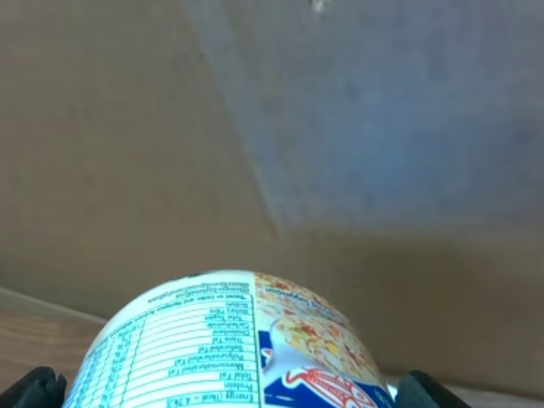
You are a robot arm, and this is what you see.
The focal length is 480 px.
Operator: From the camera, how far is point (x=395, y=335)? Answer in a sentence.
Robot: From where the picture was taken, point (x=395, y=335) is about 10.0 in away.
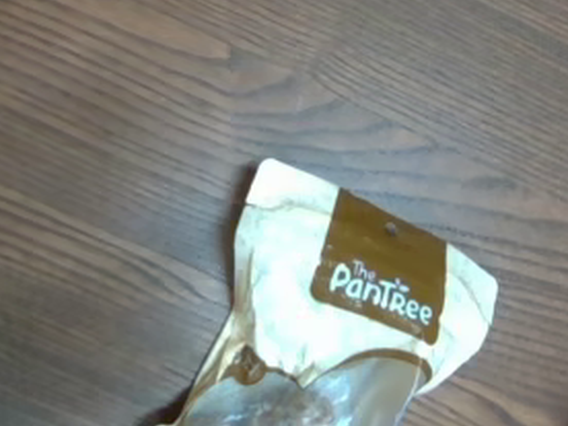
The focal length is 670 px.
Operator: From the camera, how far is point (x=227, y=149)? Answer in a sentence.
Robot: From where the picture was taken, point (x=227, y=149) is about 14.7 in away.
